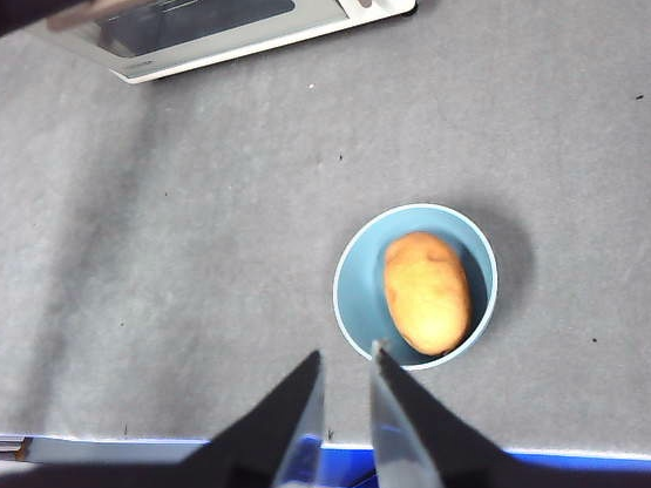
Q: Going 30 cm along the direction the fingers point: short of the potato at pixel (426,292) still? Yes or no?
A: No
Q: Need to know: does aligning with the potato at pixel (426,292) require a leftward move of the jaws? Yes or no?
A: No
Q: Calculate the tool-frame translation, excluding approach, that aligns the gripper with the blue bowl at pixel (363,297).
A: 0.01 m right, 0.10 m down.
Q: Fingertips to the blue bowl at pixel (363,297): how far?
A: About 0.28 m.
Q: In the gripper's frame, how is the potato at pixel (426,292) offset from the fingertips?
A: 0.05 m right, 0.08 m down, 0.21 m forward.
